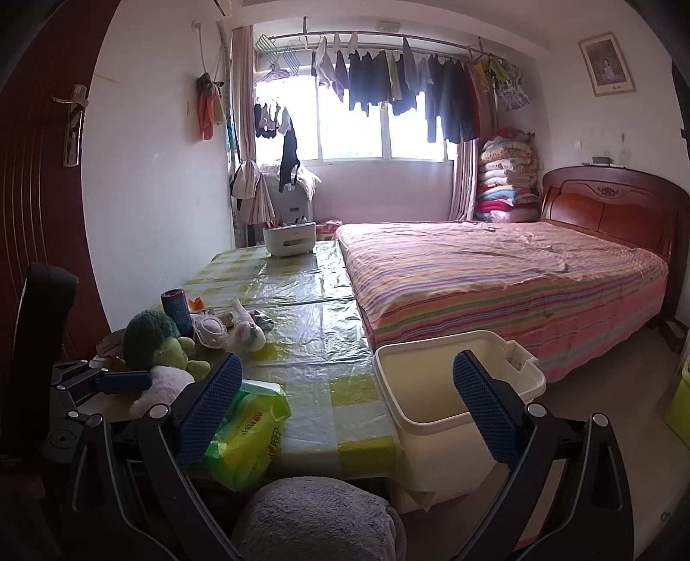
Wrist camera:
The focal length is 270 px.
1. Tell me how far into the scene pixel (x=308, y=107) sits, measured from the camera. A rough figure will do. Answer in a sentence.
Seen from the camera, pixel (x=308, y=107) lies at a depth of 249 centimeters.
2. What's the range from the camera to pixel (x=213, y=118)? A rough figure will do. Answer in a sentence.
From where the picture was taken, pixel (x=213, y=118) is about 115 centimeters away.
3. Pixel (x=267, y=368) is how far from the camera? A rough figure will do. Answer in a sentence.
The depth of pixel (x=267, y=368) is 35 centimeters.
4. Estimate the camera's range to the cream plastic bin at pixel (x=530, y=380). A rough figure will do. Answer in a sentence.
The distance between the camera and the cream plastic bin at pixel (x=530, y=380) comes out to 28 centimeters.
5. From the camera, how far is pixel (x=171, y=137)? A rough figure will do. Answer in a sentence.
The depth of pixel (x=171, y=137) is 88 centimeters.
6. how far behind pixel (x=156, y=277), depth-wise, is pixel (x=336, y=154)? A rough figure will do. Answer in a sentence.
The distance from the camera to pixel (x=336, y=154) exceeds that to pixel (x=156, y=277) by 187 centimeters.
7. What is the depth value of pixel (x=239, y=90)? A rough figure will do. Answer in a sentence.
In camera coordinates, pixel (x=239, y=90) has a depth of 152 centimeters.
